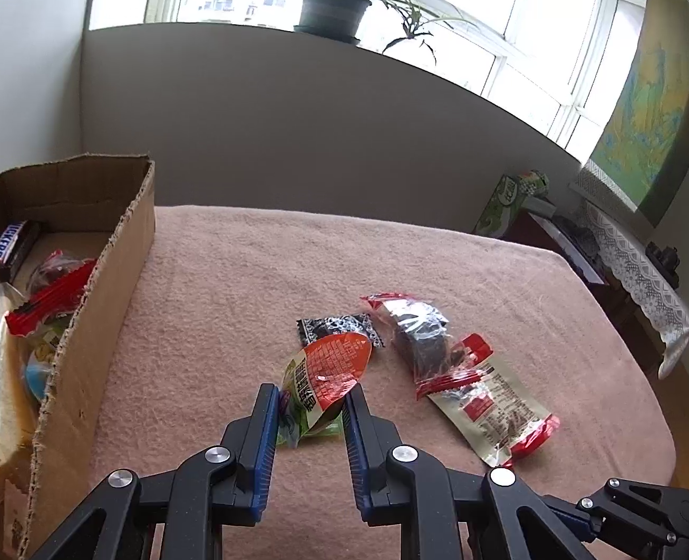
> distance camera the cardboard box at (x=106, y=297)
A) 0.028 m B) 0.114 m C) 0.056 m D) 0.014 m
B)
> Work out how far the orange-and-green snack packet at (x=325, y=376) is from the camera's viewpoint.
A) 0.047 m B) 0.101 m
B)
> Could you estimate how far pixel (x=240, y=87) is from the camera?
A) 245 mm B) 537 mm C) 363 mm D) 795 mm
B)
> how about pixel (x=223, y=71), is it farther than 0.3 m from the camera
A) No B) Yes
B)
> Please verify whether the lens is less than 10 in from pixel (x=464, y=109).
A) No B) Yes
A)
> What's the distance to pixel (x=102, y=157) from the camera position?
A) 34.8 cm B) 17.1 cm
B)
